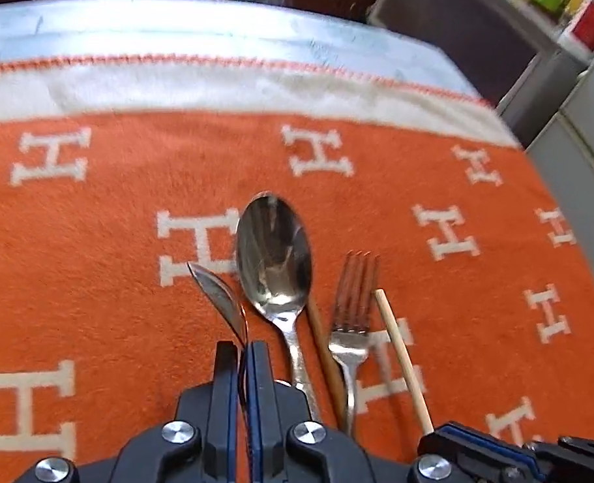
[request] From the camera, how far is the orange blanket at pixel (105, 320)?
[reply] About 16.5 cm.
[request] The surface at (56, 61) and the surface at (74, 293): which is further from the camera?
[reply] The surface at (56, 61).
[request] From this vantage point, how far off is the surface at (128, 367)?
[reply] About 15.8 cm.
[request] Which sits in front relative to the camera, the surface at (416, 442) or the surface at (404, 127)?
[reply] The surface at (416, 442).
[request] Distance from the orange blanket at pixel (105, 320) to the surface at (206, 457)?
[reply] About 11.6 cm.
